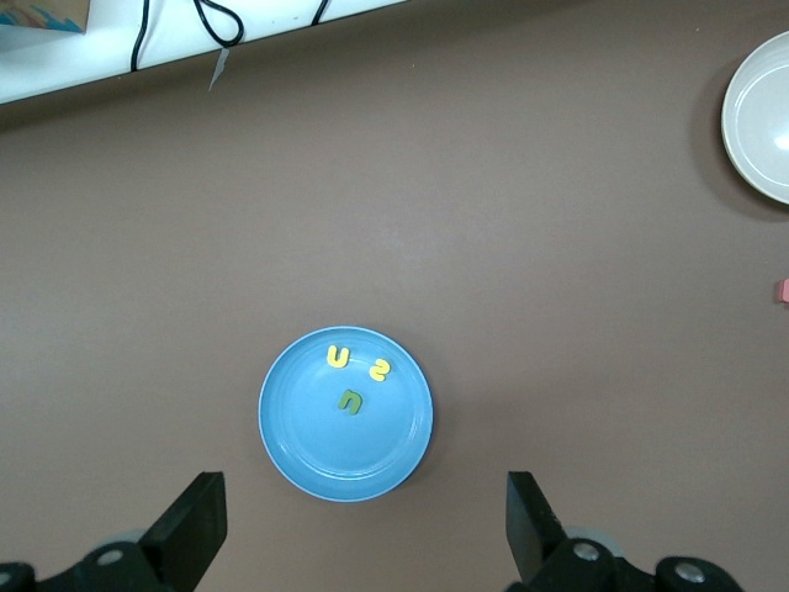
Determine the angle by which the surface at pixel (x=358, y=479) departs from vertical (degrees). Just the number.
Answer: 68
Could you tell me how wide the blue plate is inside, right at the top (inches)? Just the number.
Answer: 7.3
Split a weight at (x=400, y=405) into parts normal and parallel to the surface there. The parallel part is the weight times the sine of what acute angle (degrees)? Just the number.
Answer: 5
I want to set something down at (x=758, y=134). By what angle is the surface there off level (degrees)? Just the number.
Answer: 1
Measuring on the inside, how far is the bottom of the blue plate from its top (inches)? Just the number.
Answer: 0.6
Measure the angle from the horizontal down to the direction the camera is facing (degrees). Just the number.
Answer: 86
